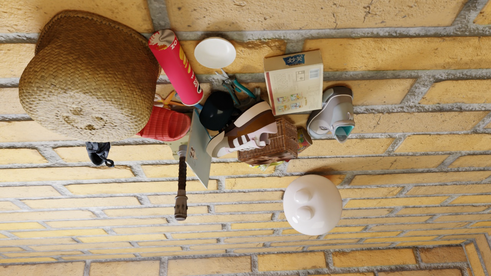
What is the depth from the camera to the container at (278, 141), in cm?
118.8
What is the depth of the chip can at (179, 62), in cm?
91.0
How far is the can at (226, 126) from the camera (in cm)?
118.4
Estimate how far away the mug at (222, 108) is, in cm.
106.0
